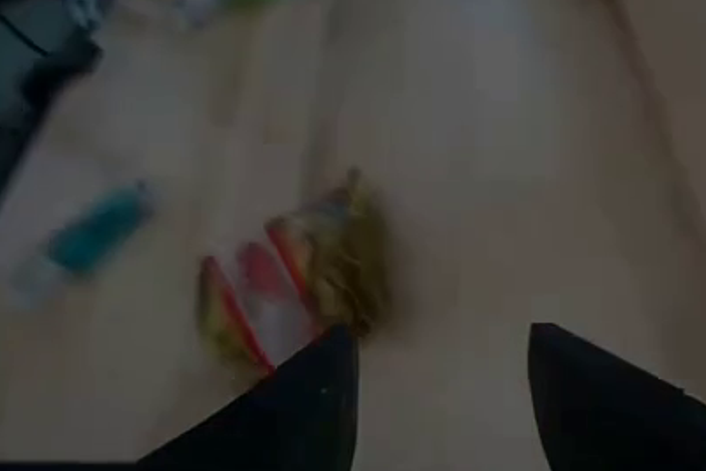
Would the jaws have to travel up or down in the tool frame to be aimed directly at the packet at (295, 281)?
Down
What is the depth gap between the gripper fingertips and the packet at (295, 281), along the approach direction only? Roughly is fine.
80mm
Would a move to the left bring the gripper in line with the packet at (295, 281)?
Yes
